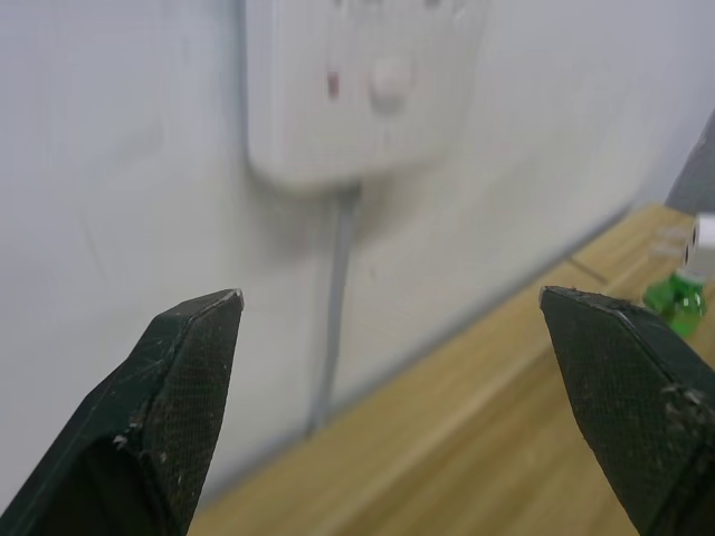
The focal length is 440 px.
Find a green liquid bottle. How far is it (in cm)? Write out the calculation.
Position in the image: (676, 296)
Edge pixels: (660, 281), (701, 318)
Apparent size = √((701 - 660)² + (318 - 281)²) = 55 px
True size ≈ 4.2 cm
Distance from the camera = focal length · true size / apparent size = 440 · 4.2 / 55 = 33.6 cm
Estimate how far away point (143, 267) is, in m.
0.157
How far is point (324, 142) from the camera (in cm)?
15.4
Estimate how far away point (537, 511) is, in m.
0.236
